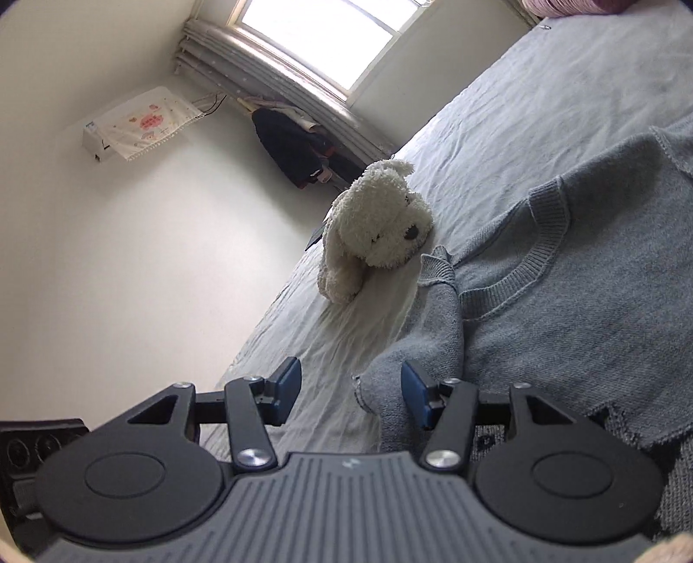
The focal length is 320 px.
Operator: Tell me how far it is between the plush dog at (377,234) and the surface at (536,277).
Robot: around 24.5 centimetres
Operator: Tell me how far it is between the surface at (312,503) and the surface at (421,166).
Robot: around 75.8 centimetres
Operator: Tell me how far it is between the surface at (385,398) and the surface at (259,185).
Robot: around 236.2 centimetres
